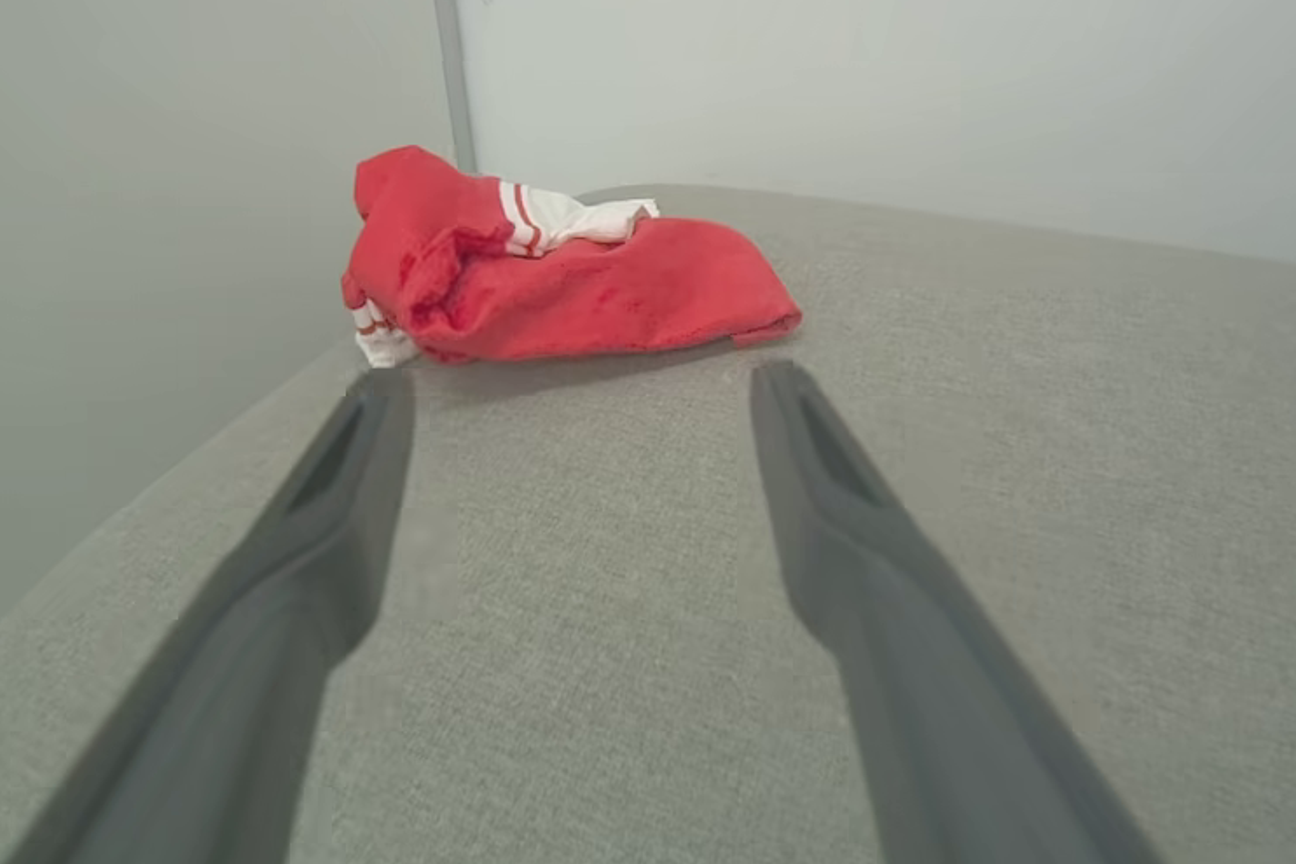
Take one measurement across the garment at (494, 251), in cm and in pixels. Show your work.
Real span ≈ 18.0 cm
Opposite edges: (350, 259), (744, 239)
Span in the image = √((744 − 350)² + (259 − 239)²) = 395 px
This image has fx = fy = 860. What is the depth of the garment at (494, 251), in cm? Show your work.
Distance from the camera = focal length × real span ÷ span in the image = 860 × 18.0 ÷ 395 = 39.2 cm
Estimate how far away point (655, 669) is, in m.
0.246
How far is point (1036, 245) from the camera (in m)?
0.464
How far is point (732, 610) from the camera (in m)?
0.258
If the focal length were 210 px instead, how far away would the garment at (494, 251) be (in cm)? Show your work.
Distance from the camera = focal length × real span ÷ span in the image = 210 × 18.0 ÷ 395 = 9.6 cm
